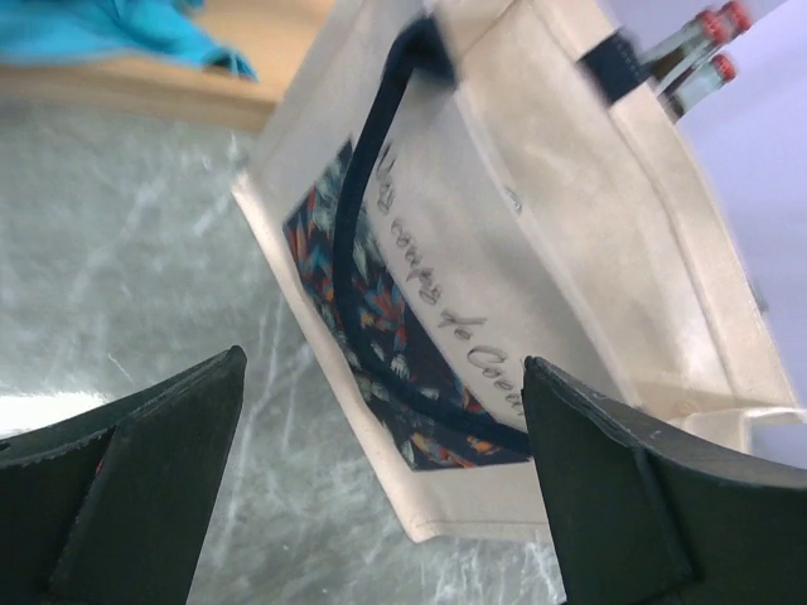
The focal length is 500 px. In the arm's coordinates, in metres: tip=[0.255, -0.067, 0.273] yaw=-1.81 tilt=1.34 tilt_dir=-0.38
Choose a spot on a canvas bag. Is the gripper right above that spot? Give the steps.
Canvas bag: pixel (517, 208)
Spot straight below the gripper: (215, 455)
Gap right in the image ≈ 0.058 m
Gap up in the image ≈ 0.075 m
Image right, in the arm's axes = (cos(yaw), sin(yaw)) = (cos(-1.81), sin(-1.81)) = (-0.237, -0.972)
Image up, in the arm's axes = (-sin(yaw), cos(yaw)) = (0.972, -0.237)
Move = gap right × image right + gap up × image up = 0.058 × (-0.237, -0.972) + 0.075 × (0.972, -0.237) = (0.059, -0.074) m
New position = tip + move = (0.255, -0.067) + (0.059, -0.074) = (0.314, -0.141) m
Length of the move = √(0.059² + (-0.074)²) = 0.095 m
Lined up (within 0.02 m)? 0.095 ≥ 0.02, so no
